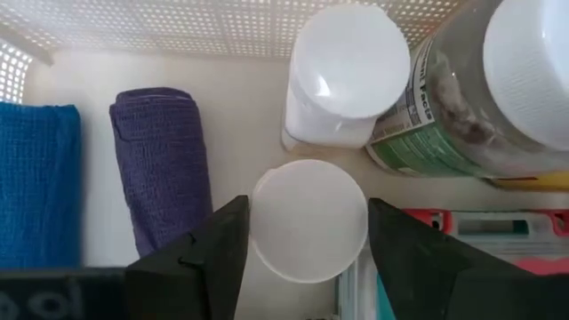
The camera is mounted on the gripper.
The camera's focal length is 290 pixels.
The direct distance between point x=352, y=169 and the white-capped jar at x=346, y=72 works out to 96 millimeters.
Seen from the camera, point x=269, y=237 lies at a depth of 105 millimeters.
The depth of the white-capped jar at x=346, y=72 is 88 millimeters.
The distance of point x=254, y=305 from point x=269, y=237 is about 79 millimeters.
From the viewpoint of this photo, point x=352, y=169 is 176 millimeters away.
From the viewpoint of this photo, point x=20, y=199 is 138 millimeters away.
